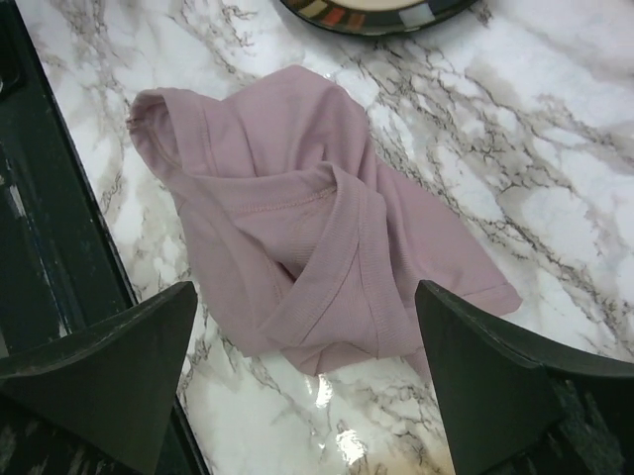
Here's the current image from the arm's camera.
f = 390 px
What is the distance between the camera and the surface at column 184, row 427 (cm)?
31.9
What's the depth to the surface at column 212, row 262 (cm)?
29.6
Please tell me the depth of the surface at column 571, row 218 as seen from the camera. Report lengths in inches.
11.3
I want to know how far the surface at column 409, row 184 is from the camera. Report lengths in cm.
30.2
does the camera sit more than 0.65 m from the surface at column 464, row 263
no
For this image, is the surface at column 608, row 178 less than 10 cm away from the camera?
no
